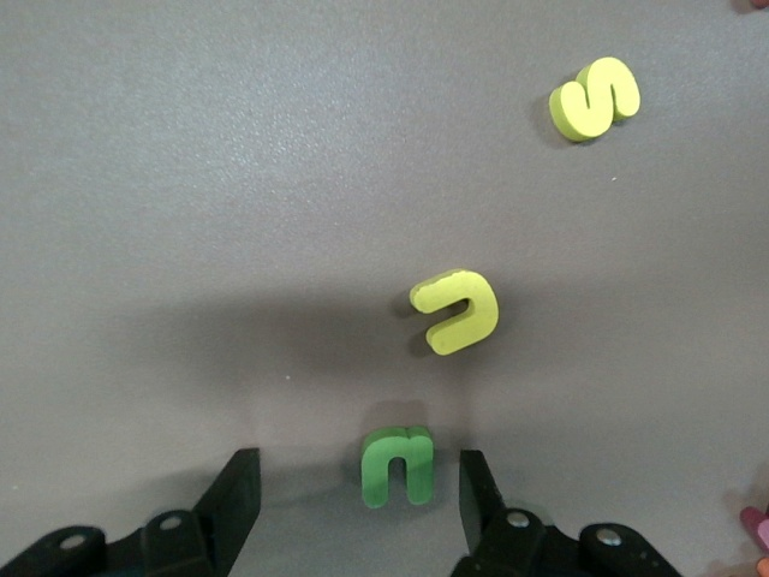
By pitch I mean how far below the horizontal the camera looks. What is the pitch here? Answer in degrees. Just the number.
80
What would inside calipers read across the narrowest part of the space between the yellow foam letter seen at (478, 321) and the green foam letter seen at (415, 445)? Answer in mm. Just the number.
25
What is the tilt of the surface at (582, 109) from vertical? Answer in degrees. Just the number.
87
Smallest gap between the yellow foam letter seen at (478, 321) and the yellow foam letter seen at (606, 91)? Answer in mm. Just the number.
50
